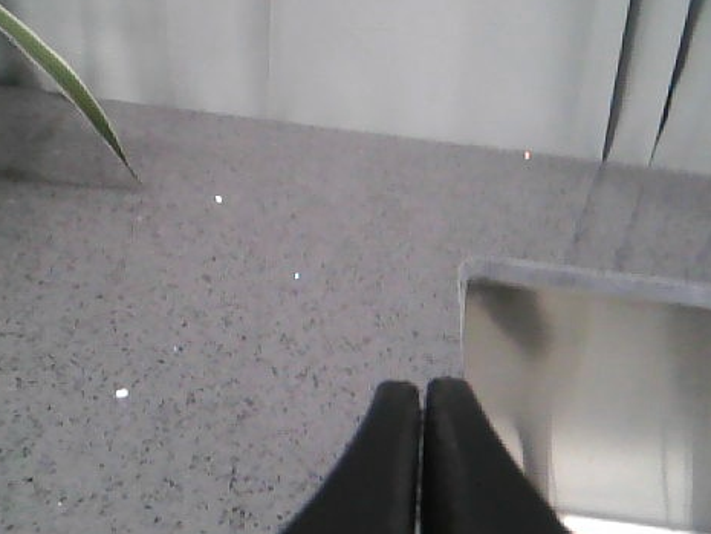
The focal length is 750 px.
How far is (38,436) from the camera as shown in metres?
0.315

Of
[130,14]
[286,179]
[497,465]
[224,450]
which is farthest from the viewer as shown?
[130,14]

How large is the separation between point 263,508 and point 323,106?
373mm

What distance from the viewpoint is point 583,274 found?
0.455 meters

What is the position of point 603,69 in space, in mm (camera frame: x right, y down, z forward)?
(187, -149, 558)

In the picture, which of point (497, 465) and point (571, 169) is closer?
point (497, 465)

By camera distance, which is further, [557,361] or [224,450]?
[557,361]

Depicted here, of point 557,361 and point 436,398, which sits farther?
point 557,361

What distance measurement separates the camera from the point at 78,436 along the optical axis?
317 millimetres

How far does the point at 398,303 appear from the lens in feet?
1.340

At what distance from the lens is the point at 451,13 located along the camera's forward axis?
0.548 meters

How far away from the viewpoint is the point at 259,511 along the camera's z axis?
293mm

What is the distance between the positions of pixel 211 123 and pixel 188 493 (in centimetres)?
35.0

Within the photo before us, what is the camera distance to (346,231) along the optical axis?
468 millimetres

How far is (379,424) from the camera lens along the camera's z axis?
0.097 metres

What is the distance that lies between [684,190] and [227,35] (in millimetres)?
368

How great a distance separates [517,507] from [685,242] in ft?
1.531

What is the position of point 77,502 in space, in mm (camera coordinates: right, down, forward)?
(-103, 87, 290)

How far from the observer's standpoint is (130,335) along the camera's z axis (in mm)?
370

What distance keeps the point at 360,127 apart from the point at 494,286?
20.5 centimetres

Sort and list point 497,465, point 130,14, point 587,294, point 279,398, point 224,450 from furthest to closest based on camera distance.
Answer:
point 130,14 > point 587,294 > point 279,398 > point 224,450 > point 497,465

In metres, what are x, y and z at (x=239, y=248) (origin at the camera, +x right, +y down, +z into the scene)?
(-0.068, -0.011, 0.441)

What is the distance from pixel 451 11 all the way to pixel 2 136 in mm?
332
